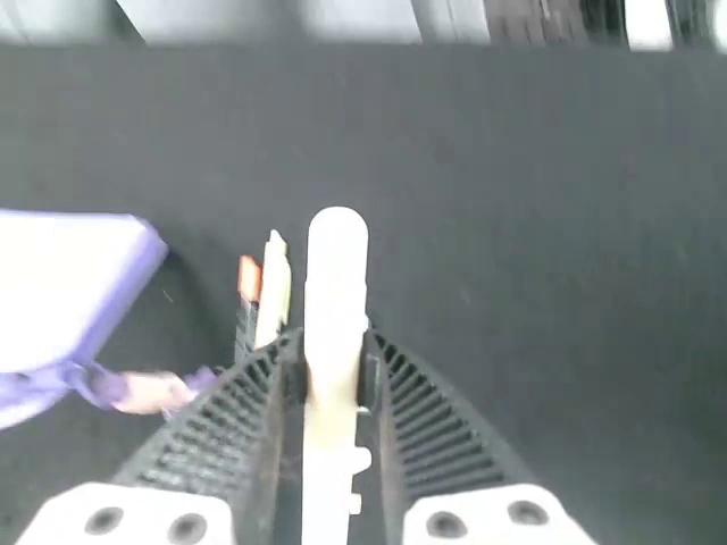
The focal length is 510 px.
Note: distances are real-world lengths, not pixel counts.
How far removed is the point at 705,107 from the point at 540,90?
10.7 centimetres

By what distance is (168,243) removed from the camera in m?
0.383

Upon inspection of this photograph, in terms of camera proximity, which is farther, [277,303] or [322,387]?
[277,303]

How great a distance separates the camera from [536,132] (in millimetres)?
358

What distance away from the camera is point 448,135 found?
369 mm

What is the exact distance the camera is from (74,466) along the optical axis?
13.53 inches

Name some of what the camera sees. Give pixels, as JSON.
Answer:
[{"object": "white pen", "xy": [337, 274]}]

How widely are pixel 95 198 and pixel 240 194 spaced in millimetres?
119

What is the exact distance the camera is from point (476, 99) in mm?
373

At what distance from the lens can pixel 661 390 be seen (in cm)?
29.8

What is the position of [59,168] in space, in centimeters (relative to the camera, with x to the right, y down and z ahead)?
(-24.0, -8.0, 41.9)

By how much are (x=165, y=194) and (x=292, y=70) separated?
0.138 metres

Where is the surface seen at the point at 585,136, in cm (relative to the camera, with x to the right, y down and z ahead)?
(15.5, -8.9, 35.1)

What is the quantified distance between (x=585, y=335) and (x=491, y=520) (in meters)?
0.268

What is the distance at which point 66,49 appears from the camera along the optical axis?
0.455 m

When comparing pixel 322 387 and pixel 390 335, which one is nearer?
pixel 322 387

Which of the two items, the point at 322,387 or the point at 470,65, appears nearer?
the point at 322,387

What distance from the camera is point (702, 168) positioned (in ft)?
1.088
